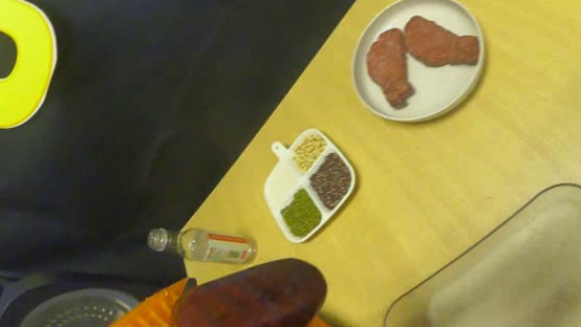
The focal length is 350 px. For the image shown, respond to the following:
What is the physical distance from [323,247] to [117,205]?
20.16 inches

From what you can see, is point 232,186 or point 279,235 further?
point 232,186

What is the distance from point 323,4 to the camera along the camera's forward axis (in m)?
0.632

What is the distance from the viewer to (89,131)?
59.0cm

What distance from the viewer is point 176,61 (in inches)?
23.09

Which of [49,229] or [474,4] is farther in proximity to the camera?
[49,229]

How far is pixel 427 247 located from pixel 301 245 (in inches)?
8.60

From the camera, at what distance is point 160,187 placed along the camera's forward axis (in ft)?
2.443

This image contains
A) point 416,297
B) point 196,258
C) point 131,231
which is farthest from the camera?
point 131,231

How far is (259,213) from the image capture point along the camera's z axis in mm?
640

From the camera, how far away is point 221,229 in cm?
72.2

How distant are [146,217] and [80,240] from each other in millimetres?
201

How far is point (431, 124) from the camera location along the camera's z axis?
1.375ft

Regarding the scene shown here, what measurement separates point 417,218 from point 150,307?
14.38 inches

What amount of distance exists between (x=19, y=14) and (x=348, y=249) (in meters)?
0.697

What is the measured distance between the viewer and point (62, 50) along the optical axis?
1.557 feet

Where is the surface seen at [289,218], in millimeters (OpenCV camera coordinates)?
(1, 102, 549)

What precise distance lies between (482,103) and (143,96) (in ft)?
1.915

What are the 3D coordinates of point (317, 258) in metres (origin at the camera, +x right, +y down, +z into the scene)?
(0.046, 0.165, 0.502)

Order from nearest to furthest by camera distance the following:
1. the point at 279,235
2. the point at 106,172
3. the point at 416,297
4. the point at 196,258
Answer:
the point at 416,297 → the point at 196,258 → the point at 279,235 → the point at 106,172

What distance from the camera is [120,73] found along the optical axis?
553 millimetres

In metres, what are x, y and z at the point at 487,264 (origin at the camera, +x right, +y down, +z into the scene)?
(0.221, 0.124, 0.306)

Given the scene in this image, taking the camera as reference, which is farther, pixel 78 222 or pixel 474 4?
pixel 78 222
